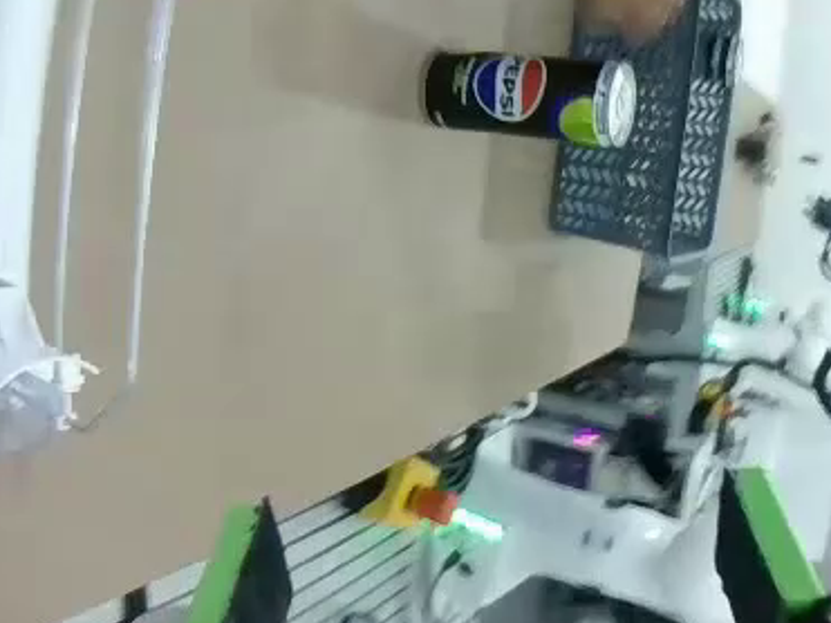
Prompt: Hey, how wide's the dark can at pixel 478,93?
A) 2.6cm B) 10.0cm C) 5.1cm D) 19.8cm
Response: C)

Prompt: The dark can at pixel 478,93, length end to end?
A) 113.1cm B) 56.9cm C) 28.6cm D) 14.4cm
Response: D)

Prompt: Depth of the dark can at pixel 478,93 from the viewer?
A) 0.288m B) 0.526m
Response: B)

